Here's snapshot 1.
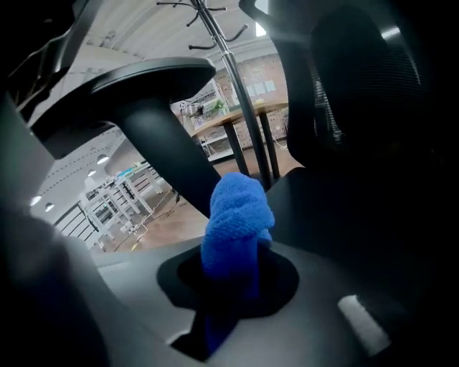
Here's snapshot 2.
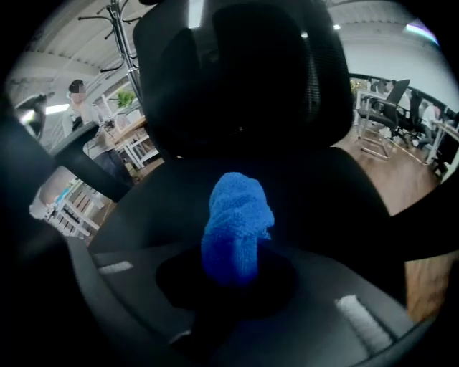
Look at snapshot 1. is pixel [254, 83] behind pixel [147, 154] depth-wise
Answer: yes
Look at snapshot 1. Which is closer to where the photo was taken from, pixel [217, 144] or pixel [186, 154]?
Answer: pixel [186, 154]
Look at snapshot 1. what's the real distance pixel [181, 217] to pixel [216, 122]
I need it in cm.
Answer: 112 centimeters
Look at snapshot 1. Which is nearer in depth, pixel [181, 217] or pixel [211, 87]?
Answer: pixel [181, 217]
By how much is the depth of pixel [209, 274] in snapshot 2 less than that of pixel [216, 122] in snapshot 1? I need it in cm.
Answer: 49 centimeters
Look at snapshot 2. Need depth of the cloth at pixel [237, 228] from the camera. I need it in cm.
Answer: 7 centimeters
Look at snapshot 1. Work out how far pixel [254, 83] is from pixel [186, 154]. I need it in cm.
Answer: 310 centimeters
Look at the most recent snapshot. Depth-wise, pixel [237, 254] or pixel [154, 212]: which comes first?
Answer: pixel [237, 254]
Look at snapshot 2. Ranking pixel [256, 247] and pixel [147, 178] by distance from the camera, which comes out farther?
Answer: pixel [147, 178]
